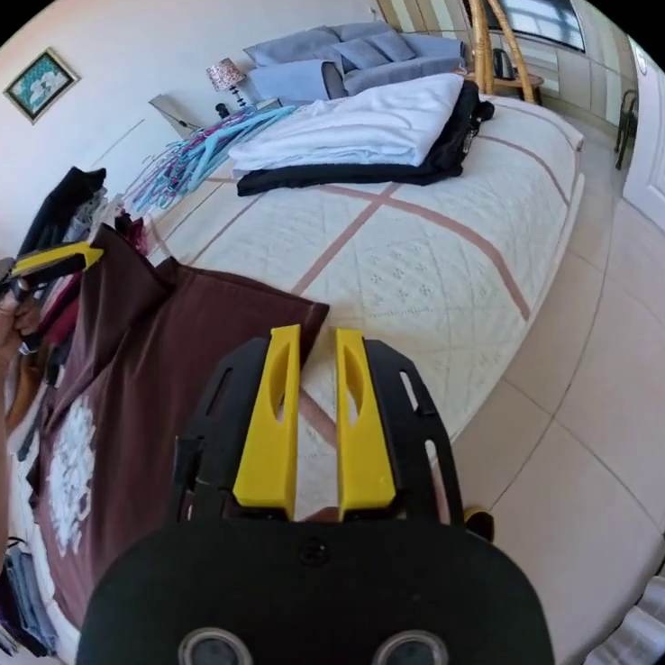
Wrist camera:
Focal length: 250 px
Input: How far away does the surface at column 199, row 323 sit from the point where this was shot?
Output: About 0.246 m.
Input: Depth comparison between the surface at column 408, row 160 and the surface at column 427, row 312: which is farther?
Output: The surface at column 408, row 160.
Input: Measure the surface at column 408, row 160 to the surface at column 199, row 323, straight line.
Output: About 0.276 m.
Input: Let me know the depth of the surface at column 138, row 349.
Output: About 0.266 m.
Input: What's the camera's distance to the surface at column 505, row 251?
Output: About 0.198 m.
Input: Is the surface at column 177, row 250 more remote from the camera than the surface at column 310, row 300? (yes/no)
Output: Yes.
